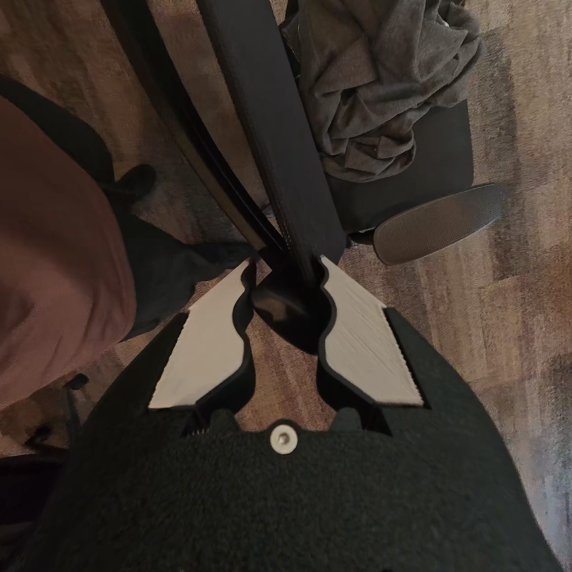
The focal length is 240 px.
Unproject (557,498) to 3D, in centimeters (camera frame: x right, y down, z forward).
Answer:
(169.2, 132.3, 149.5)

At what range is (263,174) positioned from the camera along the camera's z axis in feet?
0.355

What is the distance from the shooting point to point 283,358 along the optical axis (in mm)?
1214

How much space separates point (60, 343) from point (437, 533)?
12.96 inches

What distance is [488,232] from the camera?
1.092 metres

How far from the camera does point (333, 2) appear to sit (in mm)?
265

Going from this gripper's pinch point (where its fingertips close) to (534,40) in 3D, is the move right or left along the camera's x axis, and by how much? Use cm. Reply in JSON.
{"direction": "right", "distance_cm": 95.8}

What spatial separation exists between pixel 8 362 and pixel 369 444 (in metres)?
0.288

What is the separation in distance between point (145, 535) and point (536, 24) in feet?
5.468

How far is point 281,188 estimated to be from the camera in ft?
0.366

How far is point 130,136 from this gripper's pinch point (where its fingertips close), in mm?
1173

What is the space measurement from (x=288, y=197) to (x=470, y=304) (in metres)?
1.397

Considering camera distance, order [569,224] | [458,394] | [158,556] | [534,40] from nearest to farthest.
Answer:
1. [158,556]
2. [458,394]
3. [534,40]
4. [569,224]

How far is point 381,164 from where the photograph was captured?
0.458 meters

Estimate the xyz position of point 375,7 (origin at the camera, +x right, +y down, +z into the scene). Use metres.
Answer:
(0.093, -0.289, 0.249)

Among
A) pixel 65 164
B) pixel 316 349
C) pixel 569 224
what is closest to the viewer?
pixel 316 349

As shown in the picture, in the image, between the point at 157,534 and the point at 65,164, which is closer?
the point at 157,534

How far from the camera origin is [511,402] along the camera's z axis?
131.6cm

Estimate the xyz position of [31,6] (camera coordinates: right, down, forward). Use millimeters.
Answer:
(-901, -990, 850)

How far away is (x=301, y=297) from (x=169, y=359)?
0.209ft

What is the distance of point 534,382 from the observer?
128.9 cm

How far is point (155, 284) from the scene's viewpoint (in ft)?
1.412

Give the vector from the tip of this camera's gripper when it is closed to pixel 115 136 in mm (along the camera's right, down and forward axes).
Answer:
(-680, -583, 804)

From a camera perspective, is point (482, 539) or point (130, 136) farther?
point (130, 136)

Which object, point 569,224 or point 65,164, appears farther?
point 569,224

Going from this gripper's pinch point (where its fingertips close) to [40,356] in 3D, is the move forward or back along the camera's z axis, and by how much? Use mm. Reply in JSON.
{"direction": "forward", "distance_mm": 75}

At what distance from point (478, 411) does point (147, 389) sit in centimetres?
8.7
